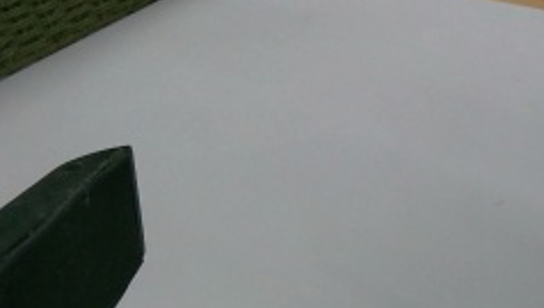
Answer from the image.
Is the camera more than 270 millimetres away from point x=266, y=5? yep
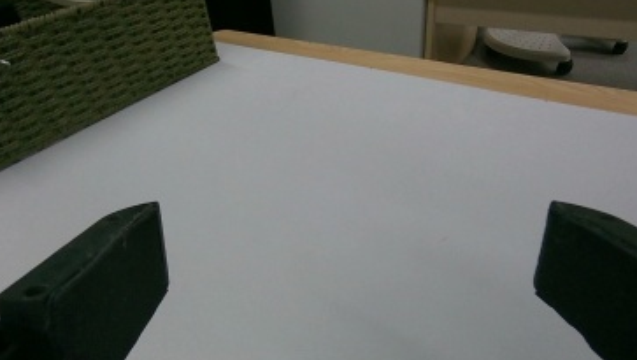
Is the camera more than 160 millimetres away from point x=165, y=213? yep
